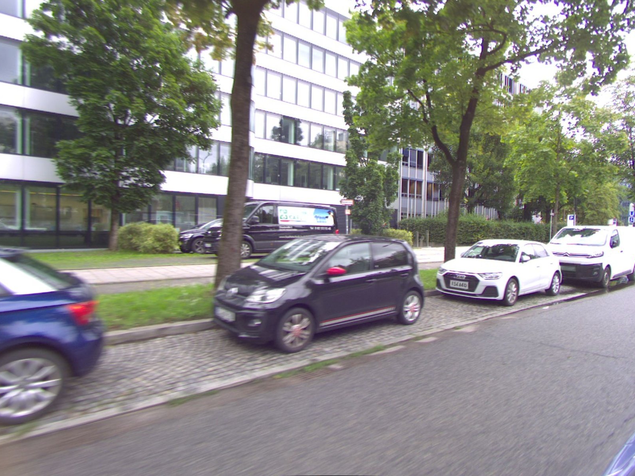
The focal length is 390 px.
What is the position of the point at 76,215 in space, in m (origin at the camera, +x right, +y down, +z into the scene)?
(-12.71, -1.15, 21.35)

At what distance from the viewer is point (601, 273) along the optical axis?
37.8ft

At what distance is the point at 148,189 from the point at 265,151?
41.5 ft

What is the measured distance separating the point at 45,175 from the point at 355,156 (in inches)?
704

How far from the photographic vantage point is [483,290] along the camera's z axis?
838 centimetres

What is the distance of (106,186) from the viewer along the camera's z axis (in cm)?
1751

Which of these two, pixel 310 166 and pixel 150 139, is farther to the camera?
pixel 310 166

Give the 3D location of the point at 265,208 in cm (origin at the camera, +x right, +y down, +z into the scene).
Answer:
(-219, -121, 1680)

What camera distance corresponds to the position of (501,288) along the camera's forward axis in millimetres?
8256

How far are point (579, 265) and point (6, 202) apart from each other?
86.8 feet

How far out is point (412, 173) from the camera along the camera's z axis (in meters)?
40.8

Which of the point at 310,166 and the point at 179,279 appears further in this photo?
the point at 310,166

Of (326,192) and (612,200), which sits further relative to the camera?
(612,200)

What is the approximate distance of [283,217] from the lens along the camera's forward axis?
52.7 feet

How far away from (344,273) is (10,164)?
20946mm

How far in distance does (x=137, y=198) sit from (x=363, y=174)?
14.7 m

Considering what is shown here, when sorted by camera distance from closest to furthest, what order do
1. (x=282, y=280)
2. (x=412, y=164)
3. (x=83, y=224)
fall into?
(x=282, y=280) → (x=83, y=224) → (x=412, y=164)

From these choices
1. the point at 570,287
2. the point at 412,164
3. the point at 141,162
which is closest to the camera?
the point at 570,287

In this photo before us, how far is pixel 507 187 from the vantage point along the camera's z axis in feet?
112

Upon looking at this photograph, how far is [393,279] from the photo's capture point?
6.21 meters

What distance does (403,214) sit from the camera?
4009 cm

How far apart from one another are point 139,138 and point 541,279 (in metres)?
15.9

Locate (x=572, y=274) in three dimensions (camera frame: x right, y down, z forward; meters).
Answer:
(7.94, 1.10, 11.96)
